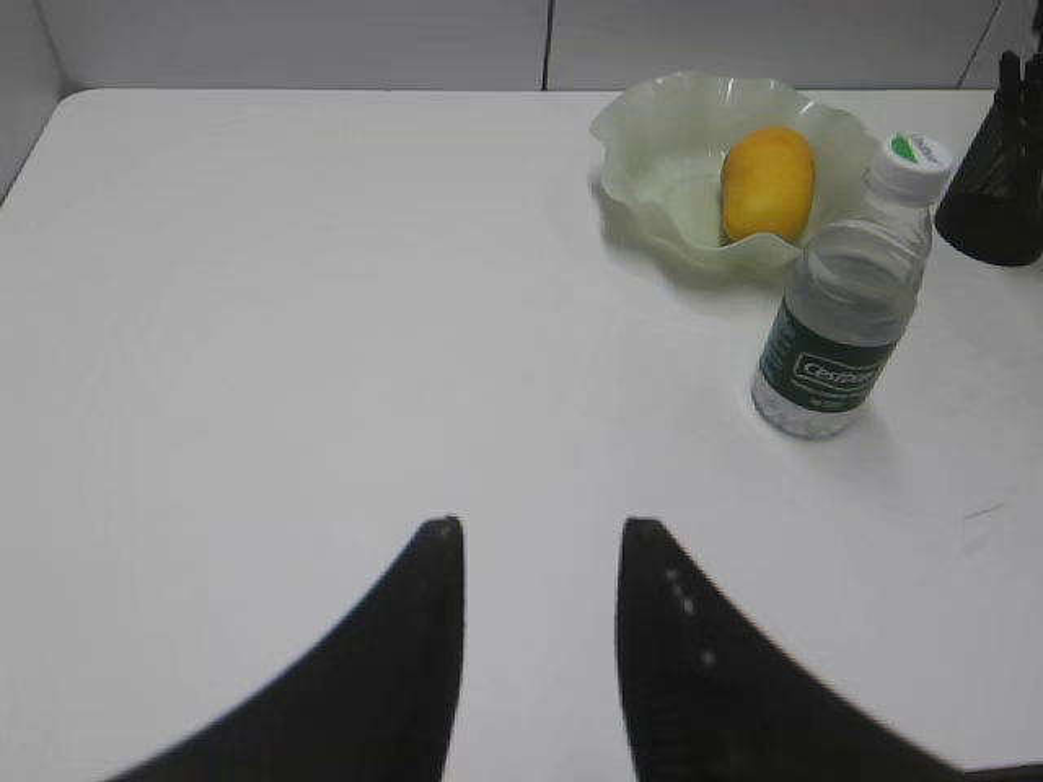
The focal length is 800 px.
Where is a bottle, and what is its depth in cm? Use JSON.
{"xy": [849, 302], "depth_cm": 37.9}
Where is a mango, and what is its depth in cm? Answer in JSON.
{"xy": [770, 170], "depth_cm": 54.1}
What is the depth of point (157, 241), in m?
0.526
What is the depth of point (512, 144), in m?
0.634
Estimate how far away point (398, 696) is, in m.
0.074
